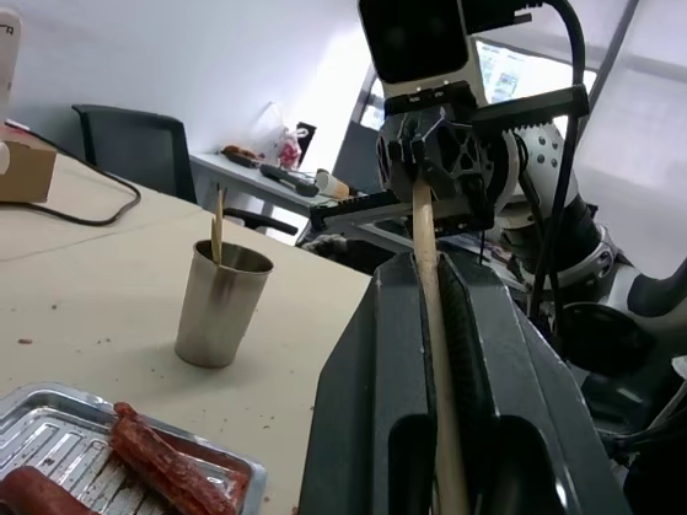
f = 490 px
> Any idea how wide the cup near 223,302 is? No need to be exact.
5 cm
